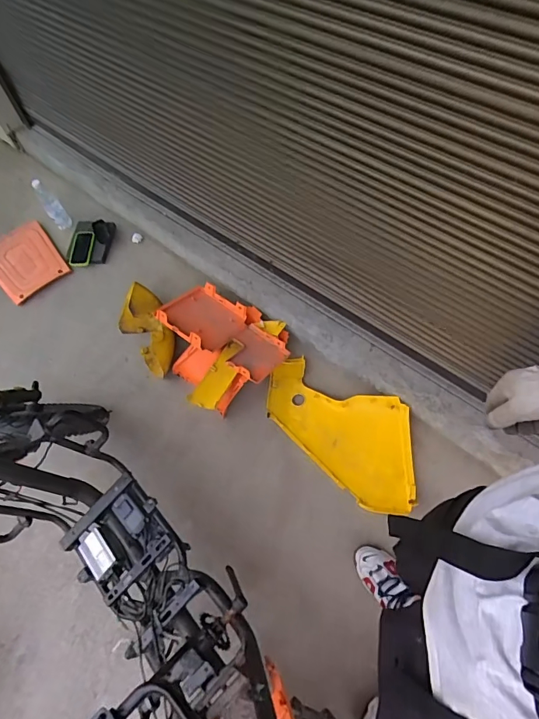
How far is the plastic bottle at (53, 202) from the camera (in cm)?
167.5
